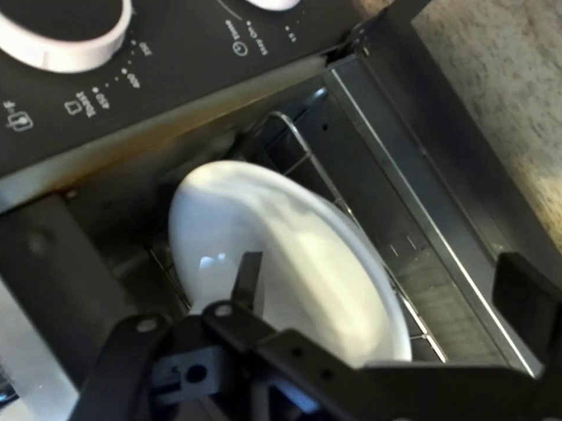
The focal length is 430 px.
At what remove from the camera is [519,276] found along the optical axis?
0.138 meters

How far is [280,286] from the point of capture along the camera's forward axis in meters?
0.232

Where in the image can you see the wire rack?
(308, 151)

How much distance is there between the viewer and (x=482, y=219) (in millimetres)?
215

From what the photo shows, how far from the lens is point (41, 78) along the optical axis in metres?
0.137

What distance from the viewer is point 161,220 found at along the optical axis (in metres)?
0.292

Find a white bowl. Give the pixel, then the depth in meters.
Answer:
(308, 258), 0.203 meters

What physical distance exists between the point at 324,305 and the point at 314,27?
134 mm

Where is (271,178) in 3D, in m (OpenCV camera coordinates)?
(-0.003, -0.012, 0.159)

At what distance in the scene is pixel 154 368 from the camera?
0.321 ft

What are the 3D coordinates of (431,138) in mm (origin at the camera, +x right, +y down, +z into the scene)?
(76, -36, 214)

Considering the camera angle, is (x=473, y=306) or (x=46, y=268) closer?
(x=46, y=268)

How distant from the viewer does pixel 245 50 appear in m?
0.177

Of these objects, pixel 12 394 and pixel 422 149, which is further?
pixel 12 394

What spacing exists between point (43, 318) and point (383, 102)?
0.566 feet

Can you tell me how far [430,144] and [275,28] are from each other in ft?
0.311

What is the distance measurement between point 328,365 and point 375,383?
11 mm

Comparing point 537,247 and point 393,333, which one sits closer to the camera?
point 393,333

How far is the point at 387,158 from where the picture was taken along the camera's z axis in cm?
21.1
